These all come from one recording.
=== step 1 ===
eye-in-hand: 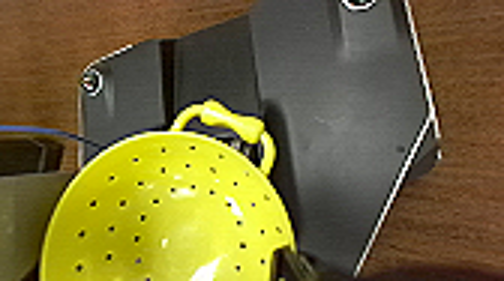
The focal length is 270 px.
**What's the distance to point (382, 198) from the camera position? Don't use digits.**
thirty-four centimetres

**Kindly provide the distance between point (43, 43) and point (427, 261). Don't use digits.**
one hundred forty-two centimetres

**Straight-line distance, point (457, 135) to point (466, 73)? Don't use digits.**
thirteen centimetres

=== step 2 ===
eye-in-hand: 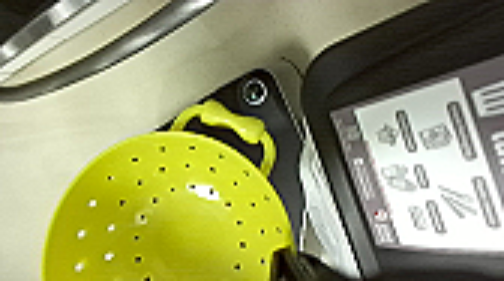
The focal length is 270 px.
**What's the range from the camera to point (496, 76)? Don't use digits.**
eleven centimetres

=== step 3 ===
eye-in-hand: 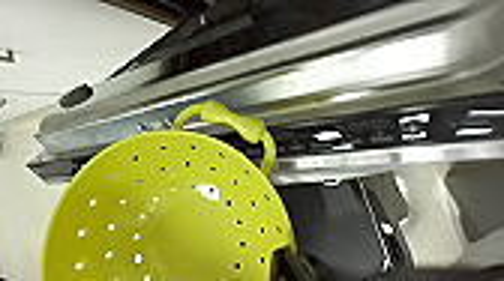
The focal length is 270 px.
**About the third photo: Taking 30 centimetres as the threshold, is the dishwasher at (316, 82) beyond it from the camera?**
no

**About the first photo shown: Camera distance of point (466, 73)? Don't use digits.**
fifty-six centimetres

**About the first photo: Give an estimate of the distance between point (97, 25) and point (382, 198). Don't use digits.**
one hundred four centimetres

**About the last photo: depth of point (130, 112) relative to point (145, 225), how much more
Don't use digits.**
nine centimetres

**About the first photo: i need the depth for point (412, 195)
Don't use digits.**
fifty-nine centimetres

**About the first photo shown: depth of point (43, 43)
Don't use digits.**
one hundred five centimetres

